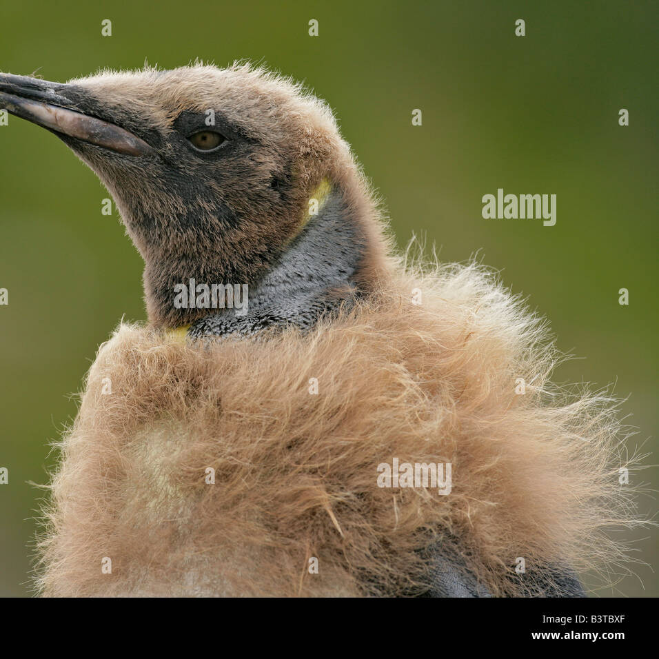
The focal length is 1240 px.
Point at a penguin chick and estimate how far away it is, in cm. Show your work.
Location: (293, 447)
Edges: (14, 75), (482, 592)
Apparent size = sqrt((482 - 14)^2 + (592 - 75)^2) = 697 px
Physical size ≈ 37.0 cm
Depth = focal length * physical size / apparent size = 1240 * 37.0 / 697 = 65.8 cm
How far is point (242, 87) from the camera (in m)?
0.721
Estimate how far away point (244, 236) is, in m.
0.698
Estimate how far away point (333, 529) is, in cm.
60.6
